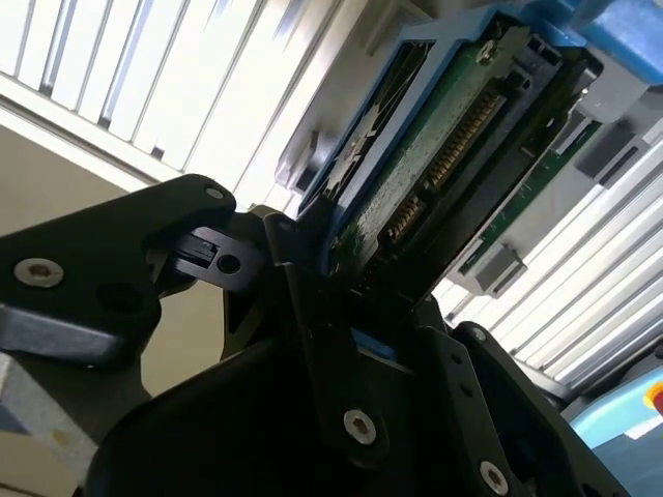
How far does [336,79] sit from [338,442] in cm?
24.4

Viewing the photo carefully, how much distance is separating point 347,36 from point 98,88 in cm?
17.1

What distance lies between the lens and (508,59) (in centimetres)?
9.4

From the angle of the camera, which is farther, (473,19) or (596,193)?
(596,193)

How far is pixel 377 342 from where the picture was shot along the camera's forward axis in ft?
0.367

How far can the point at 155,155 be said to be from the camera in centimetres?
29.9

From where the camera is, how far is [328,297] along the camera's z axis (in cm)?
9.7

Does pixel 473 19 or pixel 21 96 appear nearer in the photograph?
pixel 473 19

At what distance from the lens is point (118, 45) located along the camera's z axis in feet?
0.858

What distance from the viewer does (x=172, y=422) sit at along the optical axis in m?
0.063

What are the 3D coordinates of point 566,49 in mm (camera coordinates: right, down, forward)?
(53, -44, 90)

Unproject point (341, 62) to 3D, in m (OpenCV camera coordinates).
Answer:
(0.007, -0.117, 0.261)

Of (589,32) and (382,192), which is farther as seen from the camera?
(382,192)

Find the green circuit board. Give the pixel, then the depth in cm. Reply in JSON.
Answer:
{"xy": [414, 176], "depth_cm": 10.8}

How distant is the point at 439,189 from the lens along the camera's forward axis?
0.103m

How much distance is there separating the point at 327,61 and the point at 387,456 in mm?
249

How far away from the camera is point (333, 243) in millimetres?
136

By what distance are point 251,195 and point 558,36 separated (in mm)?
247
